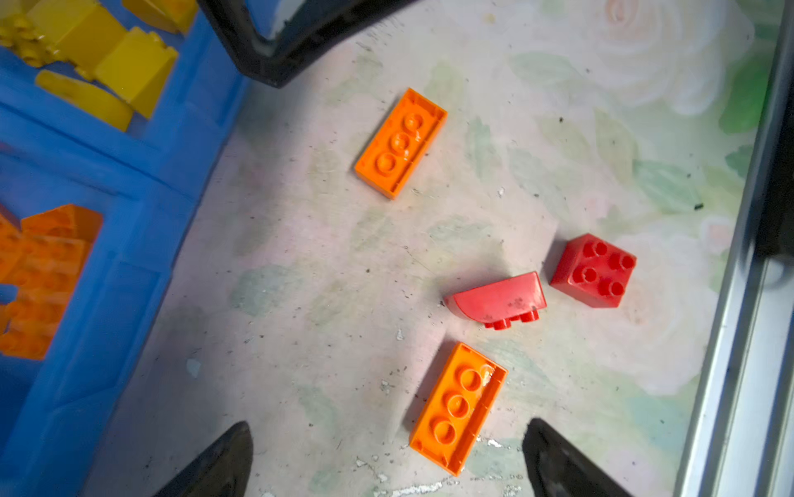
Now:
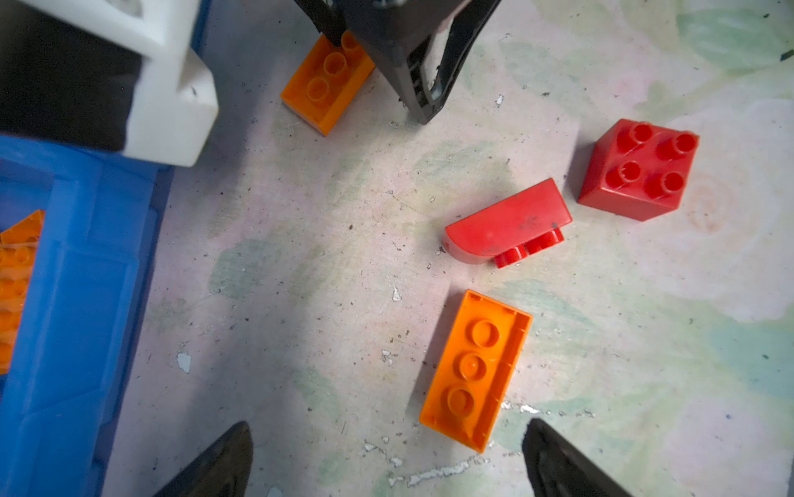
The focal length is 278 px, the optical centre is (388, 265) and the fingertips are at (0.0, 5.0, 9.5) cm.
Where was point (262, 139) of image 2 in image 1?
[298, 177]
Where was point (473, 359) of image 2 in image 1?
[458, 399]
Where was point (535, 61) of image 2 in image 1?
[531, 167]
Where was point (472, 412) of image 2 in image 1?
[452, 442]
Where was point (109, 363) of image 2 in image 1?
[127, 363]
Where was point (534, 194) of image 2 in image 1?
[522, 281]
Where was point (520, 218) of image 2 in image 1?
[509, 297]
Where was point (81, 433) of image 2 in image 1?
[91, 428]
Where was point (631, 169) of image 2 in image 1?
[590, 273]
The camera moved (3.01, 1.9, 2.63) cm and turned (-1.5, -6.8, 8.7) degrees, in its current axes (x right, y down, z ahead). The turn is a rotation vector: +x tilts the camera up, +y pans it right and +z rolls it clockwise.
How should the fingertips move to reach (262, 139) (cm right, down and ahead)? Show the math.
In image 1: (298, 177)
Lens distortion: small
Without the rotation = (298, 177) rotated by (1.5, 6.8, -8.7) degrees = (320, 184)
Shift in x = 320 − 262 = 58 px
Pixels from centre = 320 − 388 = -68 px
Depth = (focal length × move right − pixels from centre × move ahead) / shift = (278 × 3.01 − (-68) × 2.63) / 58 = (836.78 − (-178.84)) / 58 = 1015.62 / 58 = 17.5 cm
Right of the camera ≈ -7.9 cm
Down from the camera ≈ -7.5 cm
Offset = (right, down, depth) − fingertips = (-7.9, -7.5, 17.5) − (0.0, 5.0, 9.5) = (-7.9, -12.5, 8.0) cm
Is that point where the fingertips would close? no
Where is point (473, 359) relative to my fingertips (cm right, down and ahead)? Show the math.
In image 1: (458, 399)
Lens distortion: small
Without the rotation = (458, 399) rotated by (1.5, 6.8, -8.7) degrees = (513, 381)
Shift in x = 513 − 473 = 40 px
Pixels from centre = 513 − 388 = 125 px
Depth = (focal length × move right − pixels from centre × move ahead) / shift = (278 × 3.01 − 125 × 2.63) / 40 = (836.78 − 328.75) / 40 = 508.03 / 40 = 12.7 cm
Right of the camera ≈ 3.9 cm
Down from the camera ≈ 4.0 cm
Offset = (right, down, depth) − fingertips = (3.9, 4.0, 12.7) − (0.0, 5.0, 9.5) = (3.9, -1.0, 3.2) cm
Is that point where the fingertips would close? no
